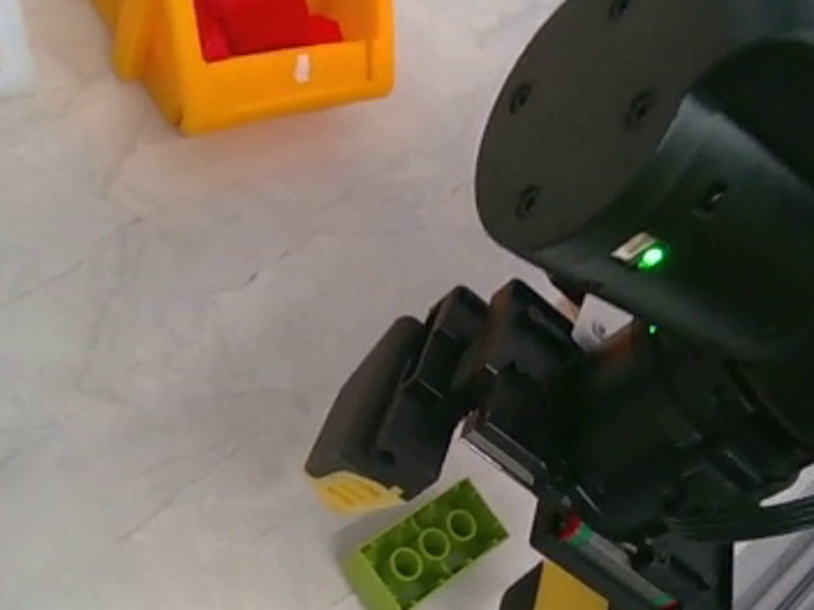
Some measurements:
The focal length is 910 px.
[request] Would you say the green lego seen at (452, 532) is wider than 0.019m? Yes or no?
[reply] Yes
[request] What is the longest dimension of the green lego seen at (452, 532)?
[reply] 0.067m
